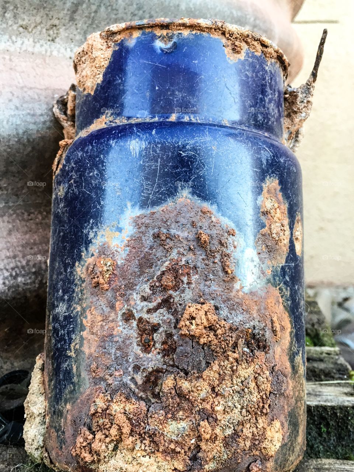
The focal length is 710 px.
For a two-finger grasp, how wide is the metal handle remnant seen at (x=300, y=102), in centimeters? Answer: About 1.6 centimeters
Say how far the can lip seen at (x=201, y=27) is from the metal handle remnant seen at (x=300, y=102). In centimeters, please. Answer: About 7.9 centimeters
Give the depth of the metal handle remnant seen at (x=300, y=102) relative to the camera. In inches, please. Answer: About 15.4 inches
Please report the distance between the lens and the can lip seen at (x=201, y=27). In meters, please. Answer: About 0.342 meters
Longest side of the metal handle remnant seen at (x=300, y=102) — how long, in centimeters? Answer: About 6.9 centimeters
